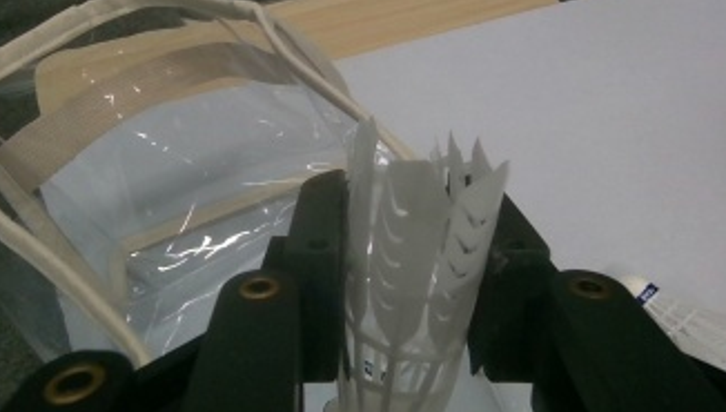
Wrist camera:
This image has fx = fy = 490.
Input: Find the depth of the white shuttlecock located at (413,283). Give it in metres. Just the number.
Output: 0.085
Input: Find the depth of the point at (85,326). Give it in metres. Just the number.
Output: 0.309
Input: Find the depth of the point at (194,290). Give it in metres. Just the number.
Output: 0.325
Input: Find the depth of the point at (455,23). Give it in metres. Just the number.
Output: 0.489
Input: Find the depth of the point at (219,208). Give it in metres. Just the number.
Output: 0.348
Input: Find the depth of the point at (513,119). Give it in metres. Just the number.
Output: 0.422
